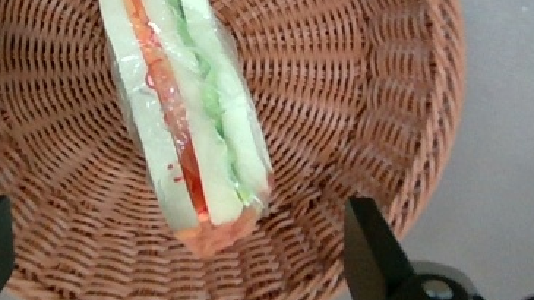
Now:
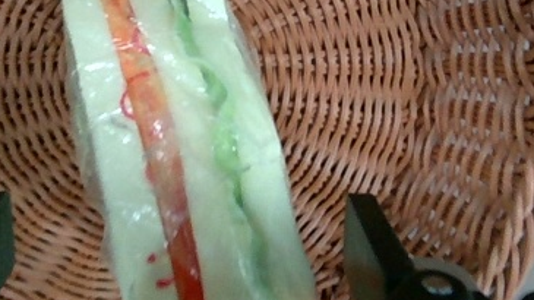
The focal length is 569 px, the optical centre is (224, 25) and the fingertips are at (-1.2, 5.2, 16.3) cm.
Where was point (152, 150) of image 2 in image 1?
[166, 105]
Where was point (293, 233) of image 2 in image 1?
[254, 147]
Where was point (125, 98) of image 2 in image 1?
[147, 76]
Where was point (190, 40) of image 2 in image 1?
[187, 35]
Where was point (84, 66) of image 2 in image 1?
[120, 59]
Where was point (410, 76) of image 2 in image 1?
[358, 41]
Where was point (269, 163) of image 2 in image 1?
[237, 107]
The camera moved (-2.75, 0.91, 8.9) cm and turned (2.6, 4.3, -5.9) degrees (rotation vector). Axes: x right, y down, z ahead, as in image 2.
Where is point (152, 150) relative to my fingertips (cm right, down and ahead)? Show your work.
Match in image 1: (166, 105)
Lens distortion: small
Without the rotation = (166, 105) rotated by (-2.6, -4.3, 5.9) degrees = (112, 124)
Parallax in x = 112 - 152 = -40 px
Pixels from centre = 112 - 224 = -112 px
Depth = (focal length × move right - pixels from centre × move ahead) / parallax = (569 × (-2.75) - (-112) × 8.9) / (-40) = (-1564.75 - (-996.8)) / (-40) = -567.95 / (-40) = 14.2 cm
Right of the camera = (x - centre x) × depth / focal length = (152 - 224) × 14.2 / 569 = -1.8 cm
Down from the camera = (y - centre y) × depth / focal length = (150 - 25) × 14.2 / 569 = 3.1 cm
Offset = (right, down, depth) - fingertips = (-1.8, 3.1, 14.2) - (-1.2, 5.2, 16.3) = (-0.6, -2.1, -2.1) cm
Between the fingers? no
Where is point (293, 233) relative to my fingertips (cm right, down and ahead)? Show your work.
Match in image 1: (254, 147)
Lens distortion: small
Without the rotation = (254, 147) rotated by (-2.6, -4.3, 5.9) degrees = (197, 174)
Parallax in x = 197 - 293 = -96 px
Pixels from centre = 197 - 224 = -27 px
Depth = (focal length × move right - pixels from centre × move ahead) / parallax = (569 × (-2.75) - (-27) × 8.9) / (-96) = (-1564.75 - (-240.3)) / (-96) = -1324.45 / (-96) = 13.8 cm
Right of the camera = (x - centre x) × depth / focal length = (293 - 224) × 13.8 / 569 = 1.7 cm
Down from the camera = (y - centre y) × depth / focal length = (233 - 25) × 13.8 / 569 = 5.0 cm
Offset = (right, down, depth) - fingertips = (1.7, 5.0, 13.8) - (-1.2, 5.2, 16.3) = (2.9, -0.2, -2.5) cm
Between the fingers? maybe
